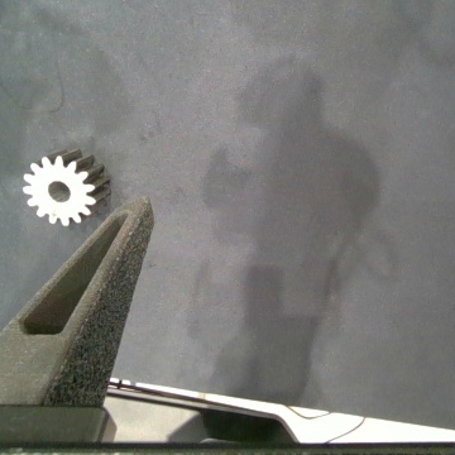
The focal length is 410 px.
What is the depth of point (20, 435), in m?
0.061
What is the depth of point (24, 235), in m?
0.327
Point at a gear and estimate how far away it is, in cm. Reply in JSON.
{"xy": [67, 188], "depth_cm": 29.8}
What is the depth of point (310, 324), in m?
0.353
